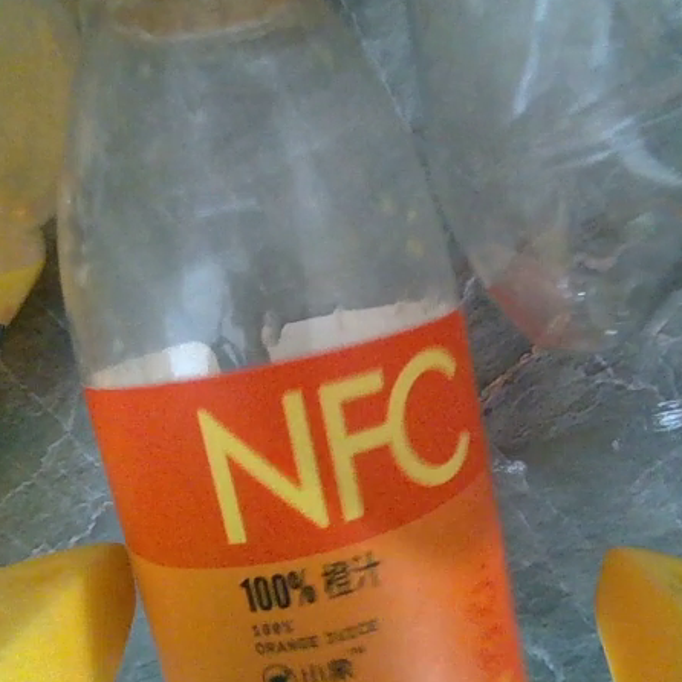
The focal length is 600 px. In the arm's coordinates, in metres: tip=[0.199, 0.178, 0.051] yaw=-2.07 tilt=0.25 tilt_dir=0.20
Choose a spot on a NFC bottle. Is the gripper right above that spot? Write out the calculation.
NFC bottle: pixel (314, 493)
Going straight down, the gripper lands at: (366, 573)
Offset right in the image ≈ -0.004 m
Offset up in the image ≈ 0.023 m
Image right, in the arm's axes = (cos(yaw), sin(yaw)) = (cos(-2.07), sin(-2.07)) = (-0.479, -0.878)
Image up, in the arm's axes = (-sin(yaw), cos(yaw)) = (0.878, -0.479)
Move = offset right × image right + offset up × image up = -0.004 × (-0.479, -0.878) + 0.023 × (0.878, -0.479) = (0.022, -0.008) m
New position = tip + move = (0.199, 0.178) + (0.022, -0.008) = (0.221, 0.170) m
Distance to move = √(0.022² + (-0.008)²) = 0.023 m
Lined up (within 0.02 m)? 0.023 ≥ 0.02, so no
